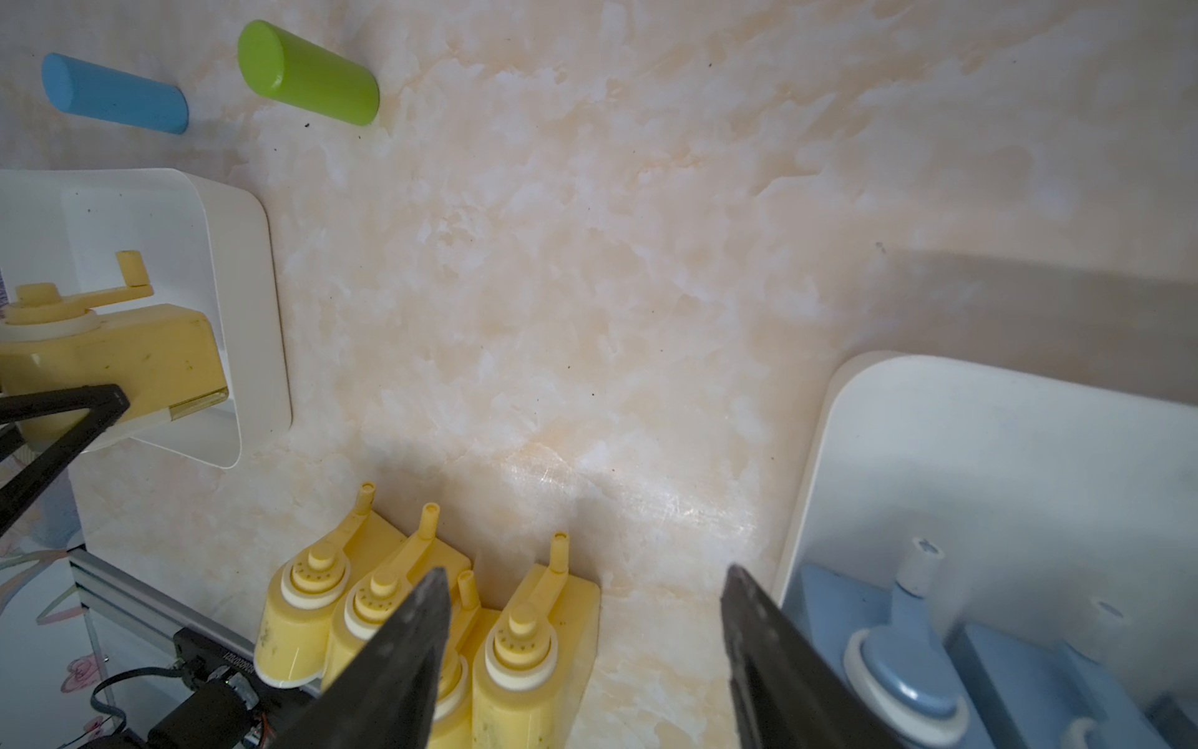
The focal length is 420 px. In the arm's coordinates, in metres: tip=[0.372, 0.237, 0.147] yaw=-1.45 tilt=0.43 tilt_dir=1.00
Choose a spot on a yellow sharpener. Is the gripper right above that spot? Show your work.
Yellow sharpener: at (309, 583)
Going straight down, the gripper lands at: (672, 413)
Error right in the image ~ -0.189 m
Error up in the image ~ -0.095 m
Image right, in the arm's axes = (cos(yaw), sin(yaw)) = (cos(-1.45), sin(-1.45)) = (0.121, -0.993)
Image up, in the arm's axes = (-sin(yaw), cos(yaw)) = (0.993, 0.121)
Move = error right * image right + error up * image up = -0.189 * (0.121, -0.993) + (-0.095) * (0.993, 0.121) = (-0.117, 0.176) m
Target = tip + move = (0.372, 0.237) + (-0.117, 0.176) = (0.255, 0.413) m
Distance to move = sqrt((-0.117)**2 + 0.176**2) = 0.211 m
Lined up (within 0.02 m)? 0.211 >= 0.02, so no
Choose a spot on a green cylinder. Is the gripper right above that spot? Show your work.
Green cylinder: at (293, 71)
Going straight down, the gripper lands at: (672, 413)
Error right in the image ~ -0.174 m
Error up in the image ~ 0.152 m
Image right, in the arm's axes = (cos(yaw), sin(yaw)) = (cos(-1.45), sin(-1.45)) = (0.121, -0.993)
Image up, in the arm's axes = (-sin(yaw), cos(yaw)) = (0.993, 0.121)
Move = error right * image right + error up * image up = -0.174 * (0.121, -0.993) + 0.152 * (0.993, 0.121) = (0.130, 0.191) m
Target = tip + move = (0.372, 0.237) + (0.130, 0.191) = (0.502, 0.428) m
Distance to move = sqrt(0.130**2 + 0.191**2) = 0.231 m
Lined up (within 0.02 m)? 0.231 >= 0.02, so no
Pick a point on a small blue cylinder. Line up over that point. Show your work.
Small blue cylinder: at (151, 105)
Going straight down, the gripper lands at: (672, 413)
Error right in the image ~ -0.344 m
Error up in the image ~ 0.166 m
Image right, in the arm's axes = (cos(yaw), sin(yaw)) = (cos(-1.45), sin(-1.45)) = (0.121, -0.993)
Image up, in the arm's axes = (-sin(yaw), cos(yaw)) = (0.993, 0.121)
Move = error right * image right + error up * image up = -0.344 * (0.121, -0.993) + 0.166 * (0.993, 0.121) = (0.123, 0.362) m
Target = tip + move = (0.372, 0.237) + (0.123, 0.362) = (0.495, 0.599) m
Distance to move = sqrt(0.123**2 + 0.362**2) = 0.382 m
Already lined up (within 0.02 m)? 0.382 >= 0.02, so no
